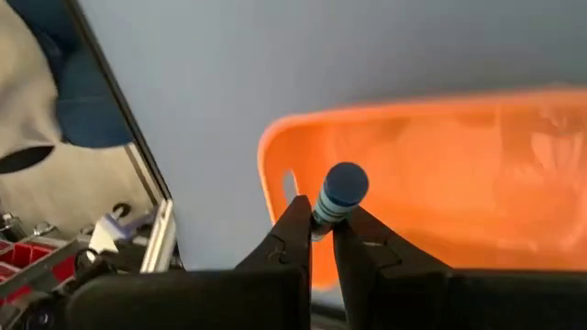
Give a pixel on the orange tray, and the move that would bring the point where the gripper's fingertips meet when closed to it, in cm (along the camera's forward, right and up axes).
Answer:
(440, 165), offset (5.6, 7.0, 1.8)

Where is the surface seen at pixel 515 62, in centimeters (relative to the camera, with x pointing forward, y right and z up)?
(13.1, 9.7, 4.4)

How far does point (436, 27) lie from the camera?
0.458ft

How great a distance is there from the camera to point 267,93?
203mm

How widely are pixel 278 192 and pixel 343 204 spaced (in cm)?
9.9

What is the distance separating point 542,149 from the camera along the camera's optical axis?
0.138 m

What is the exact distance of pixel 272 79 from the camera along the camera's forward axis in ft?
0.645

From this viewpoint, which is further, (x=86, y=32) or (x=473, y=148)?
(x=86, y=32)

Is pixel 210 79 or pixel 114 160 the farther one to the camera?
pixel 114 160

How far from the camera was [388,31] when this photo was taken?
5.92 inches

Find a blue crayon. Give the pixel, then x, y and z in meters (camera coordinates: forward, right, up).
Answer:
(341, 192), at (0.067, 0.011, -0.006)

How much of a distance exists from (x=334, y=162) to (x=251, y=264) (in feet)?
0.472

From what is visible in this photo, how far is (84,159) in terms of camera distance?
1593mm

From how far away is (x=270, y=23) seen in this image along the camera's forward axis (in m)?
0.181

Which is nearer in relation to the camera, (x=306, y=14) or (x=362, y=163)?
(x=306, y=14)

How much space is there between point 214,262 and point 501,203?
0.932 ft

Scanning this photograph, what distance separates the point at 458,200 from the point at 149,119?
268 millimetres

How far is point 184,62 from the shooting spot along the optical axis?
9.06 inches

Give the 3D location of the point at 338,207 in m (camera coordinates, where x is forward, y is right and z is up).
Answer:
(0.073, 0.011, -0.011)
